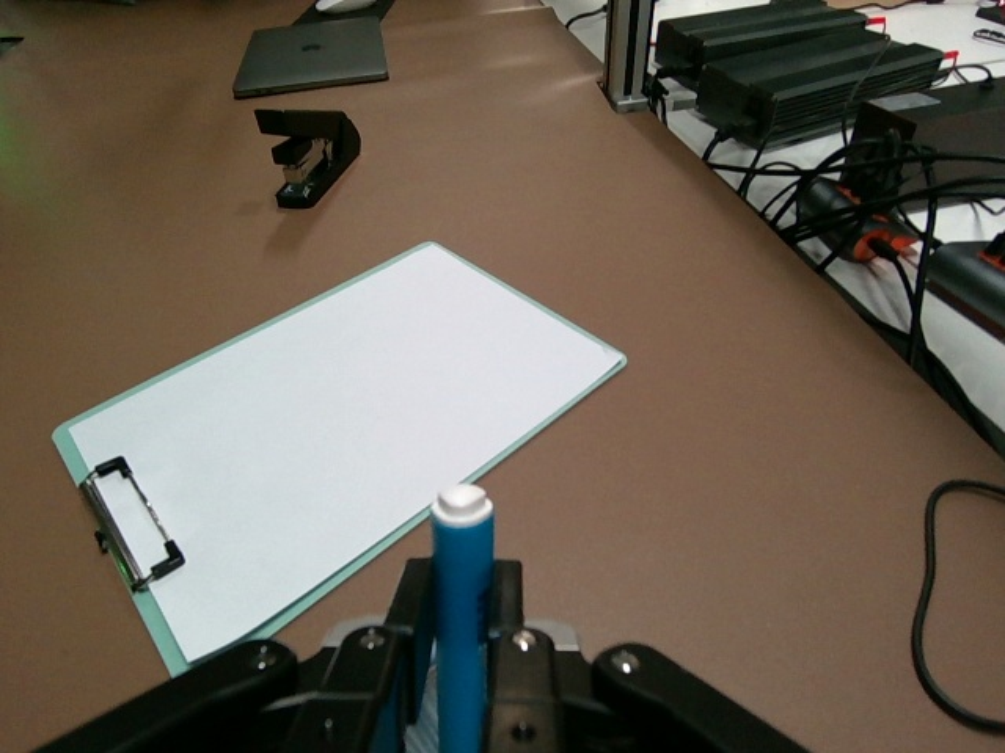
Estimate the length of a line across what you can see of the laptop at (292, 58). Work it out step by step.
True span: about 21.1 cm
Edge pixels: (240, 65), (382, 46)
Apparent span = sqrt((382 - 240)^2 + (65 - 46)^2) = 143 px
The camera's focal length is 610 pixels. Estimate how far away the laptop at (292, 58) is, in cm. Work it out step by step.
Distance = focal length * true span / apparent span = 610 * 21.1 / 143 = 90.0 cm
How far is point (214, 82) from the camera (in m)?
0.881
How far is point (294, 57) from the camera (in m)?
0.909
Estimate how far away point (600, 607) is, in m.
0.288
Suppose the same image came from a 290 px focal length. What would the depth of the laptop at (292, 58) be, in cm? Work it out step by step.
Distance = focal length * true span / apparent span = 290 * 21.1 / 143 = 42.8 cm
